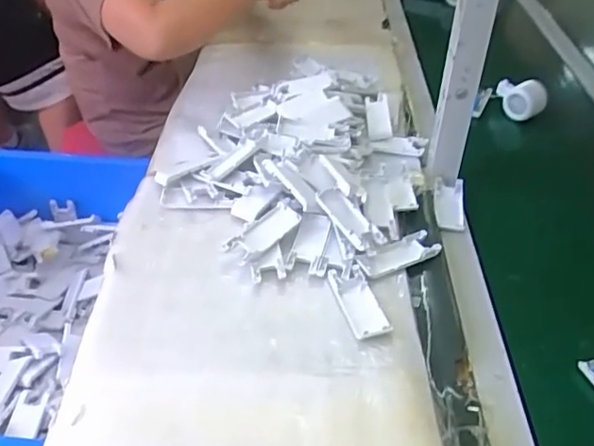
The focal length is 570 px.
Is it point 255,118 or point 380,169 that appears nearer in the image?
point 380,169

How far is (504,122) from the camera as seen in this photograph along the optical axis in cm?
109.2

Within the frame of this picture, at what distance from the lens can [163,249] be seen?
0.717 metres

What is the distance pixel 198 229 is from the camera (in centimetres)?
75.4

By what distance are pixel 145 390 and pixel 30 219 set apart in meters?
0.607

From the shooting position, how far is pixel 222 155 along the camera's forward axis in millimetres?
838

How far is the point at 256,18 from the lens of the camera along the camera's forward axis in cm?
134.9

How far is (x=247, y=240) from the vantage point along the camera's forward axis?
2.319 feet

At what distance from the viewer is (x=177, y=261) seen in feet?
2.305

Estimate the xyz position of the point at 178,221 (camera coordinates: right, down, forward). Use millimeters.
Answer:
(-160, -2, 769)

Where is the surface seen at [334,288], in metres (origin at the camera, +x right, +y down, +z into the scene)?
(0.044, 0.077, 0.669)

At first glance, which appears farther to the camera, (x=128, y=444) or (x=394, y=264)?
(x=394, y=264)

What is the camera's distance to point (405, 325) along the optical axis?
0.623 metres

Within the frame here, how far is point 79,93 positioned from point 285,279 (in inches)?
27.68

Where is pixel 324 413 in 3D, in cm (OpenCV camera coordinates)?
(2.6, 17.9, 53.9)

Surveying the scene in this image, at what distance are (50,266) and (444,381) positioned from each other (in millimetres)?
715

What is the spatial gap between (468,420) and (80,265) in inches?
28.32

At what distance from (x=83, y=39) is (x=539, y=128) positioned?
0.882 meters

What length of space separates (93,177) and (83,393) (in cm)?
52.5

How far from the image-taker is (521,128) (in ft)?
3.634

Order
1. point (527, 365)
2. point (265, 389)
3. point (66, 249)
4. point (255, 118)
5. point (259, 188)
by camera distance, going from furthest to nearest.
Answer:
1. point (66, 249)
2. point (255, 118)
3. point (259, 188)
4. point (527, 365)
5. point (265, 389)

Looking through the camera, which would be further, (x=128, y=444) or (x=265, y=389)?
(x=265, y=389)

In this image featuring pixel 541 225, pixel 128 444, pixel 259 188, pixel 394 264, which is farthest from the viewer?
pixel 541 225
